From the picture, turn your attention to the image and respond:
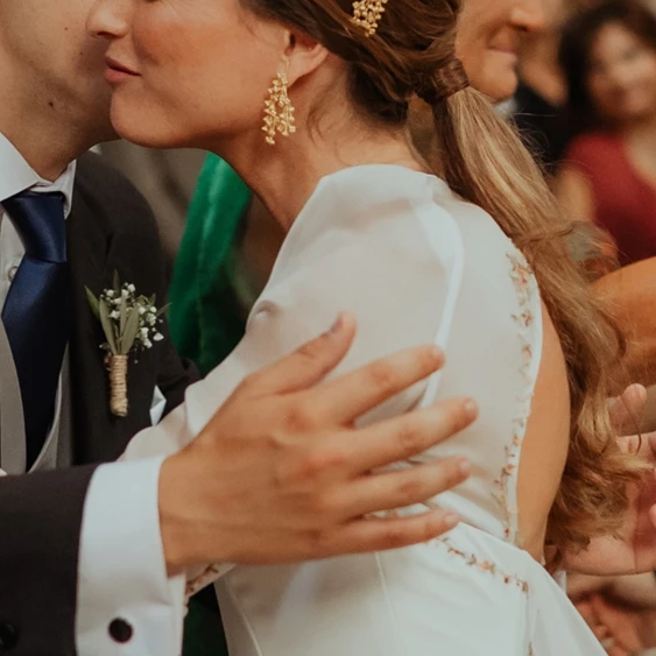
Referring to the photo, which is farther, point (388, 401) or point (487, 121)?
point (487, 121)

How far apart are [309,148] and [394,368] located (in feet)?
1.63

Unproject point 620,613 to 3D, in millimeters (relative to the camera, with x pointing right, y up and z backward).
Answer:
(456, -444, -2712)

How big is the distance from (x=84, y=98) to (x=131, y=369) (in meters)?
0.38

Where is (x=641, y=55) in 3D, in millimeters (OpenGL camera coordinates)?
(1058, 919, -5939)

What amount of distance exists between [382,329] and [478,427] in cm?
17

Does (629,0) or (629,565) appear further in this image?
(629,0)

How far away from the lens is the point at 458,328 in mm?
1798

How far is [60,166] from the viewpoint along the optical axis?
7.85 feet

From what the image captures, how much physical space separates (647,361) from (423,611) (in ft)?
2.61

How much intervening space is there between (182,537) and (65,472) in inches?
5.9

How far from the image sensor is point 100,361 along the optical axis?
2.39 m

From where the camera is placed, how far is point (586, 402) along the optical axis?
2086mm

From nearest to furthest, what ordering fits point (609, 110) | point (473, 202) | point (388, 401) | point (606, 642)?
point (388, 401)
point (473, 202)
point (606, 642)
point (609, 110)

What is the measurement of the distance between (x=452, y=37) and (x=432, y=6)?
8cm

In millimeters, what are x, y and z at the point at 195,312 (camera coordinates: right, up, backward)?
(-219, 25, -2899)

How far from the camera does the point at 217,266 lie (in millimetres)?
2762

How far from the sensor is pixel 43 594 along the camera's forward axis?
1.64m

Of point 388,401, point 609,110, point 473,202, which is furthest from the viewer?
point 609,110

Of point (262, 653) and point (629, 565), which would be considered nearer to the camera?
point (262, 653)

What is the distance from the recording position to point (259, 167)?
2.01 meters

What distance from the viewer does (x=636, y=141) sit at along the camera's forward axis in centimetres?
590

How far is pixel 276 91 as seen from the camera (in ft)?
6.34
